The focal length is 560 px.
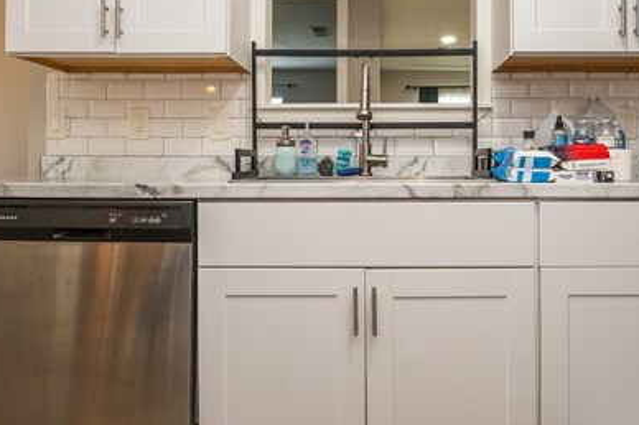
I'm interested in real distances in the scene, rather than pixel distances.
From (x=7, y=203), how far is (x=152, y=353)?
22.7 inches

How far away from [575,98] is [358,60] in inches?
34.7

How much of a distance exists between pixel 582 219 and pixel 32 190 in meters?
1.52

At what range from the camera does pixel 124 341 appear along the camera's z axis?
161cm

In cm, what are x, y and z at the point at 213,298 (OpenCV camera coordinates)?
(-29, 23, 160)

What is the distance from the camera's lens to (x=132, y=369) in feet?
5.29

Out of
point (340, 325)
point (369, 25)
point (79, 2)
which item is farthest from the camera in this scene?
point (369, 25)

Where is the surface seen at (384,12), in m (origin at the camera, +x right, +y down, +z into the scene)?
(0.27, -0.83, 2.23)

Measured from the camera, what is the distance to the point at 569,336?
1495 mm

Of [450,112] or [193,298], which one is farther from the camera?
[450,112]

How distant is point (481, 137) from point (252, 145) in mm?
907

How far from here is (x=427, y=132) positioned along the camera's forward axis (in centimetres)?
217

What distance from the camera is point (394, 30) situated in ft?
7.29

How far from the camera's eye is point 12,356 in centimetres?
166

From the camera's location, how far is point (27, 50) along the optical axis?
1.95 meters

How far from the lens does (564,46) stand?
1.77 m

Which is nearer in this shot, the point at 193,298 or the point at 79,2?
the point at 193,298

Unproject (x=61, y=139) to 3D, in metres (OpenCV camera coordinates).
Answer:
(-1.02, -0.30, 2.32)

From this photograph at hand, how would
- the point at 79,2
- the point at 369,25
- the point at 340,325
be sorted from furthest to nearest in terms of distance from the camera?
the point at 369,25, the point at 79,2, the point at 340,325

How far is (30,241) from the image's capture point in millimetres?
1625

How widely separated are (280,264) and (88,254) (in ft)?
1.71

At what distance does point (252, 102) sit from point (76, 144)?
728mm

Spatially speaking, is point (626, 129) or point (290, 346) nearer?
point (290, 346)
